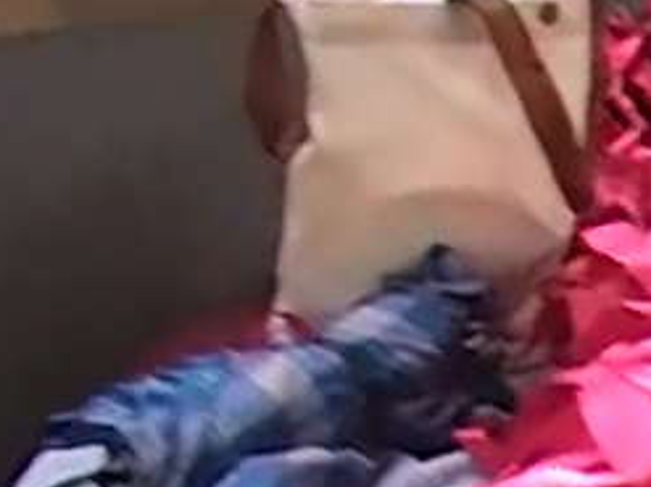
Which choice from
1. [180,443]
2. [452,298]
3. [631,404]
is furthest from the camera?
[452,298]

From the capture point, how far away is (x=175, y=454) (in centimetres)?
58.8

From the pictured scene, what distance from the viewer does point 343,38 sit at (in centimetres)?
71.1

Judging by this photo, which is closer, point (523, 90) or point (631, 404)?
point (631, 404)

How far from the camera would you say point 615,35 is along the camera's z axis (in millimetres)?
920

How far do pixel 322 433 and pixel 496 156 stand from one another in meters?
0.17

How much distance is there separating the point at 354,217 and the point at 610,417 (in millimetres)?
312

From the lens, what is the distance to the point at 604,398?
43.7 cm

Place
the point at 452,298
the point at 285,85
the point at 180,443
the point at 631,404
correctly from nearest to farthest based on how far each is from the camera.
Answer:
1. the point at 631,404
2. the point at 180,443
3. the point at 452,298
4. the point at 285,85

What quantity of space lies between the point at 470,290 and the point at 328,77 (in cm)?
12.2

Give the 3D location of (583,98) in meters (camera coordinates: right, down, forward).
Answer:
(0.128, -0.072, 0.737)

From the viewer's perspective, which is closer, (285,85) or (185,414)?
(185,414)

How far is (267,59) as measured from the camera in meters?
0.81

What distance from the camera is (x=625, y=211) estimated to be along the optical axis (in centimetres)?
82.2

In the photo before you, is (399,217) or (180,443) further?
(399,217)

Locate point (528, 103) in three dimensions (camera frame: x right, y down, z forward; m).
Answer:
(0.099, -0.068, 0.722)

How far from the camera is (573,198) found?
0.75 m

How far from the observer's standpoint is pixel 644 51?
90.5cm

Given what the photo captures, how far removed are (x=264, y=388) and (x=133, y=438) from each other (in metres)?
0.06

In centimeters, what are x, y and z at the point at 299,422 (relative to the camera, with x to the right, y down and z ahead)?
(-1.1, 7.5, 62.6)

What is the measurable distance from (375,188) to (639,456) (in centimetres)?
32.4

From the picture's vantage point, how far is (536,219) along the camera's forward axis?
744mm

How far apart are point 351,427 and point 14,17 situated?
14.79 inches
